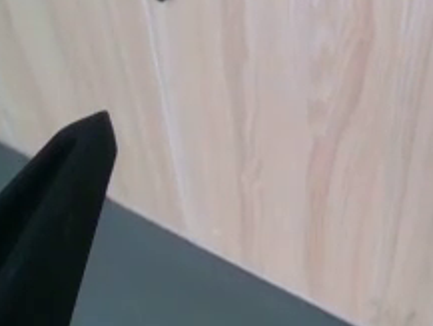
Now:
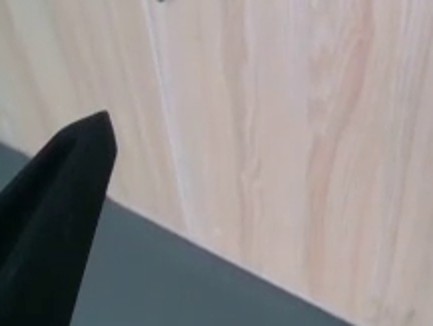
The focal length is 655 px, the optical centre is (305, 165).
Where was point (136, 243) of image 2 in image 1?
[136, 242]
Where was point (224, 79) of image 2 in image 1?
[224, 79]
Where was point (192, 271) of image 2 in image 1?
[192, 271]
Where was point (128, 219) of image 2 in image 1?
[128, 218]
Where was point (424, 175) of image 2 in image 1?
[424, 176]
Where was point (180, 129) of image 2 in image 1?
[180, 129]
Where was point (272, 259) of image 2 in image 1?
[272, 259]
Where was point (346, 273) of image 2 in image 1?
[346, 273]
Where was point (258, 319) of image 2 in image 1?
[258, 319]
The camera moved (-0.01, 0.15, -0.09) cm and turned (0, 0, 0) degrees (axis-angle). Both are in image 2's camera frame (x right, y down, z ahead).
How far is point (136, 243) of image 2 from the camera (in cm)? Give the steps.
Match in image 1: (136, 242)
Lens distortion: small
Without the rotation = (136, 242) rotated by (0, 0, 0) degrees = (136, 242)
Parallax in y = 242 - 243 = -1 px, too small to triangulate
Depth ~ 116.9 cm
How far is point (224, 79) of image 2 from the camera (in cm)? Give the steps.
Match in image 1: (224, 79)
Lens distortion: small
Without the rotation = (224, 79) rotated by (0, 0, 0) degrees = (224, 79)
Parallax in x = 224 - 224 = 0 px, too small to triangulate
Depth ~ 76.6 cm
